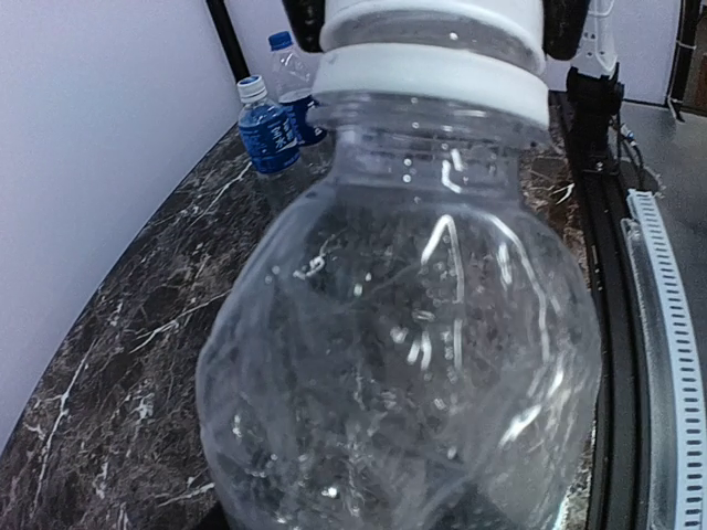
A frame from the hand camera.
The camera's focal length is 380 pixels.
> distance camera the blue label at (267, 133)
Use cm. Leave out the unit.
41
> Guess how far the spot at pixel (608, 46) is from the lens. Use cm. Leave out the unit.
35
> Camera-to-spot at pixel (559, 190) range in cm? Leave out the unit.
46
